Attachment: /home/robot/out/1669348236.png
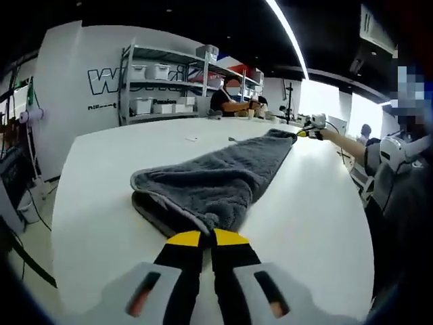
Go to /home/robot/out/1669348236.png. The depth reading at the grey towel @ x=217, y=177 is 9 inches.
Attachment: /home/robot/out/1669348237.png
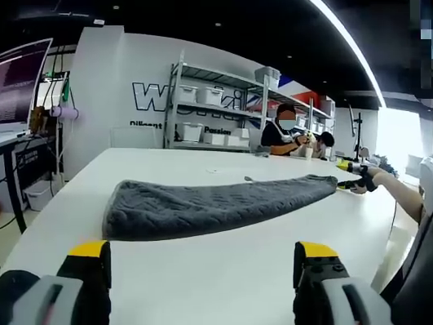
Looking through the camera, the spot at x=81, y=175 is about 15 inches away.
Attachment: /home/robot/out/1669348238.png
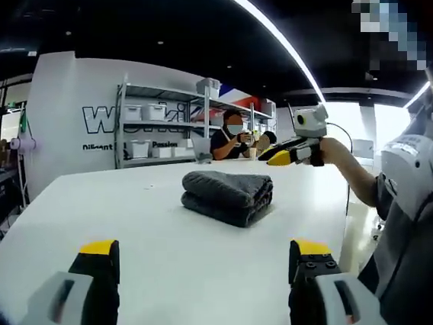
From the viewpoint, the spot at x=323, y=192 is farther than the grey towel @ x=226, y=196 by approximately 7 inches.
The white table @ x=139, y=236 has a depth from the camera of 9 inches.
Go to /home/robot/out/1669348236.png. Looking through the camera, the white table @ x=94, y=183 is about 8 inches away.
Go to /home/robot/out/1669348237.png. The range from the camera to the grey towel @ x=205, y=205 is 11 inches.
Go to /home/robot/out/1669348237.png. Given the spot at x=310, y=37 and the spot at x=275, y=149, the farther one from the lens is the spot at x=310, y=37.
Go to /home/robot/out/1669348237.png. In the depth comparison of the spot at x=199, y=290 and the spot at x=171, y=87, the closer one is the spot at x=199, y=290.
